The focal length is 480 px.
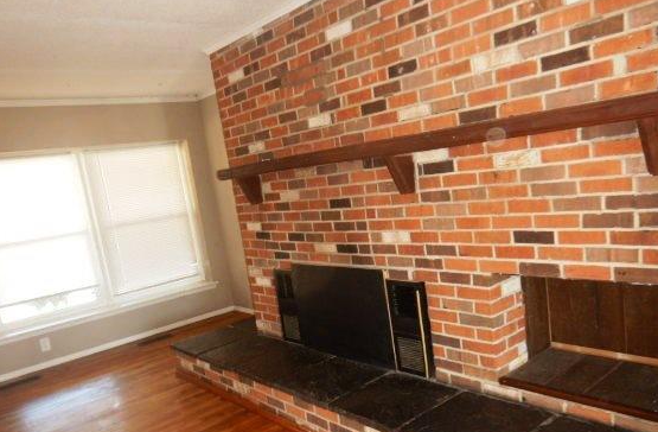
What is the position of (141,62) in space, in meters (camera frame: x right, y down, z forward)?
(-1.39, -1.14, 3.58)

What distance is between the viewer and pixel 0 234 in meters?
4.36

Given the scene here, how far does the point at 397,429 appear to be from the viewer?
81.3 inches

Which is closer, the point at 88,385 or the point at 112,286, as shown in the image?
the point at 88,385

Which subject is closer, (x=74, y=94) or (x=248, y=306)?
(x=74, y=94)

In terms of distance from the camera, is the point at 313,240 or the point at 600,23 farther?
the point at 313,240

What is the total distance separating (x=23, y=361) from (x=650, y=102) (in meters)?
5.09

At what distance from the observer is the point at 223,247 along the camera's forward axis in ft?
18.3

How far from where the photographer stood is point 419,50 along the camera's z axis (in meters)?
2.11

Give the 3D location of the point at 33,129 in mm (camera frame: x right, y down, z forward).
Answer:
(-2730, -794, 4477)

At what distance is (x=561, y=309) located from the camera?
230cm

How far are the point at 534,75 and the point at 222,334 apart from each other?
2.93 m

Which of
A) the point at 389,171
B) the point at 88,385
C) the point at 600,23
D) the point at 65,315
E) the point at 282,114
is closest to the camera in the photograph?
the point at 600,23

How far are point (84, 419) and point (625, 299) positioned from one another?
3408mm

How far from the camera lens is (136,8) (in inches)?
98.5

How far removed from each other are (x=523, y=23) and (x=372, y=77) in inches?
30.4

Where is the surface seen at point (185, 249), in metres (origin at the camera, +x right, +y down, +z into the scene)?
(-1.61, 0.38, 5.39)

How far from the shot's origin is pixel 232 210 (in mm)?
5312

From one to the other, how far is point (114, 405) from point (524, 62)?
3457 mm

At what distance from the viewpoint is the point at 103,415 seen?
3326 mm

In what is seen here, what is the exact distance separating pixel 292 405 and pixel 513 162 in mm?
1781

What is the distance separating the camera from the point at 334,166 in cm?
269

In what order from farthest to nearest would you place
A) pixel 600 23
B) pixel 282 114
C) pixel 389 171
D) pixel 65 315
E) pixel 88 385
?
pixel 65 315 > pixel 88 385 > pixel 282 114 > pixel 389 171 > pixel 600 23
